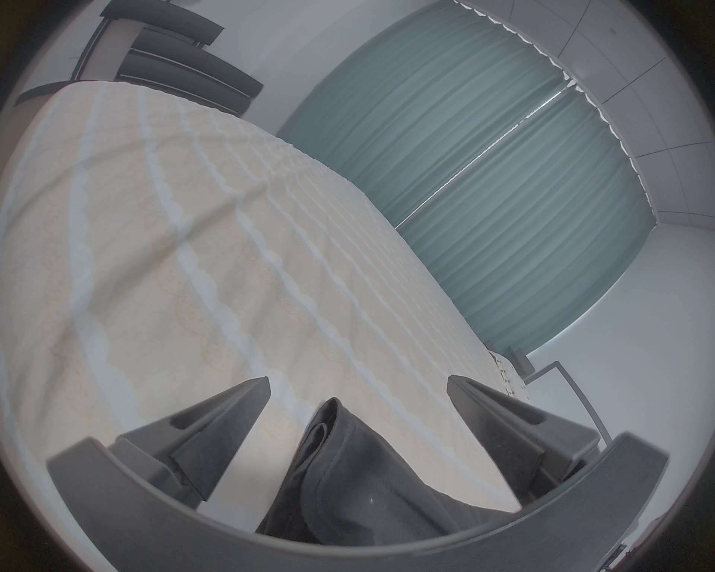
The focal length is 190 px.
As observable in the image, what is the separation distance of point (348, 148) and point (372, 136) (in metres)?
0.237

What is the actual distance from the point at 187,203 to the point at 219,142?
19.0cm

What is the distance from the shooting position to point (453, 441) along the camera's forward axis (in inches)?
8.10

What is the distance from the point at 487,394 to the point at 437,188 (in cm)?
165.1

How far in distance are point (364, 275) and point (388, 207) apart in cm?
140.3

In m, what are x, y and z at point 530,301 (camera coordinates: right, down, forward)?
(1.502, 0.127, 1.312)

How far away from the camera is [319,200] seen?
395 mm

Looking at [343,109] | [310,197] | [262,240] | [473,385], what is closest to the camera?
[473,385]

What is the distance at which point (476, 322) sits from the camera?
1.524 metres

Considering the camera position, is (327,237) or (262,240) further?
(327,237)

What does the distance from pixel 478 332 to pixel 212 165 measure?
1.952 metres

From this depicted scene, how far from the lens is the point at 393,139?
1364mm

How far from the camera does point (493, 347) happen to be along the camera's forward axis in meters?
1.489

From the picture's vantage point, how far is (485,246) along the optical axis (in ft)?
4.450

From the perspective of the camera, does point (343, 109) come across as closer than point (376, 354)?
No

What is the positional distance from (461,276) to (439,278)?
0.189 metres

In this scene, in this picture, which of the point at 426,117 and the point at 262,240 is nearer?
the point at 262,240

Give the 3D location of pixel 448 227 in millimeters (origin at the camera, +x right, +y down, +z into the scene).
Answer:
(733, -473, 1426)

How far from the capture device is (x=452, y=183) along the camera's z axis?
131.9 centimetres

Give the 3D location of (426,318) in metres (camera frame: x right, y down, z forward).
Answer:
(0.173, 0.080, 0.460)

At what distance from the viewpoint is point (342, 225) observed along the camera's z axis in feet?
1.336

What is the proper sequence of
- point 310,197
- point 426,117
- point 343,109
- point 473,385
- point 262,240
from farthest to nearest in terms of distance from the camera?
point 343,109, point 426,117, point 310,197, point 262,240, point 473,385

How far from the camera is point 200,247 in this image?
117 millimetres
